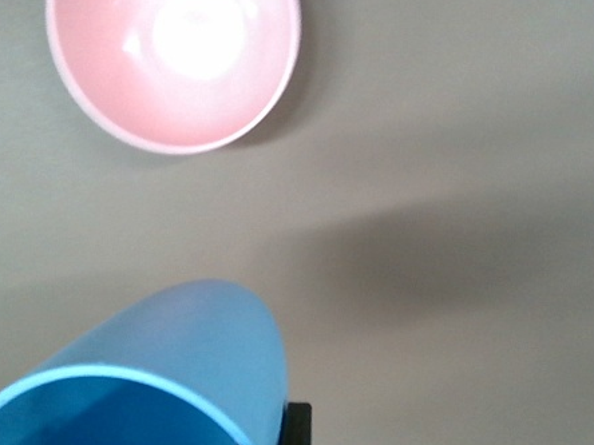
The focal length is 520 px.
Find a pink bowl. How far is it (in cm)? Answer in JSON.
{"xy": [173, 18], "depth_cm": 31.4}
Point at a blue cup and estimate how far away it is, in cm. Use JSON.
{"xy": [175, 384], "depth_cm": 10.8}
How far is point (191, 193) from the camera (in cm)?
35.7
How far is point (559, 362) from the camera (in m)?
0.392
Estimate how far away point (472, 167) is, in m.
0.351
